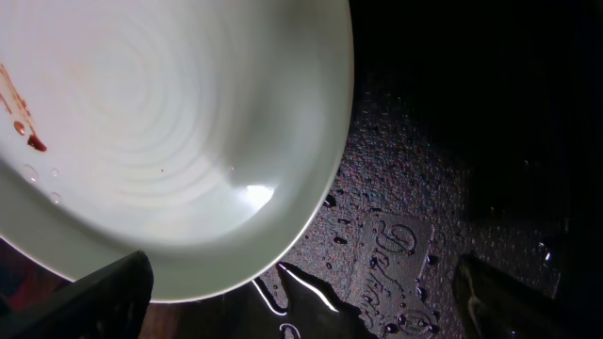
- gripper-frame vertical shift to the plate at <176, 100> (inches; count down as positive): -1.8
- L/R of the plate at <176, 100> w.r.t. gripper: left
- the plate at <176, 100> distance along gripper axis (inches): 1.9
